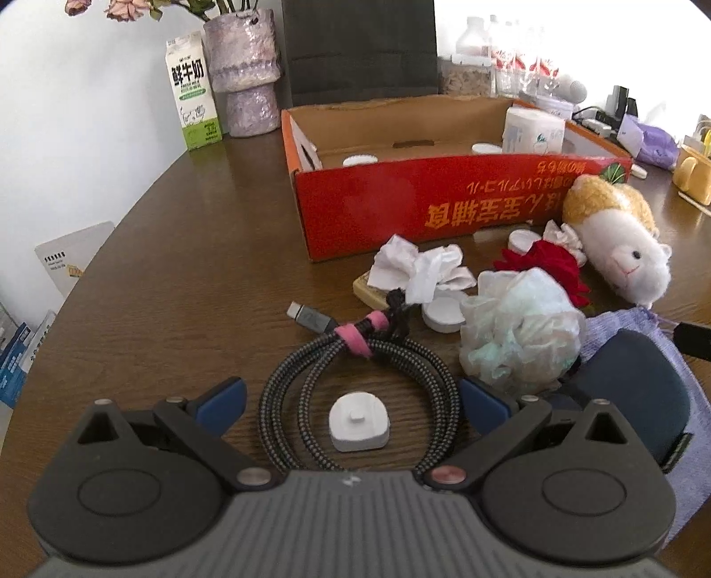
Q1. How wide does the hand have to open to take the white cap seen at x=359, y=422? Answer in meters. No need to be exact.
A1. 0.03

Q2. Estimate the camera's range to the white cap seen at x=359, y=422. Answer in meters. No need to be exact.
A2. 0.14

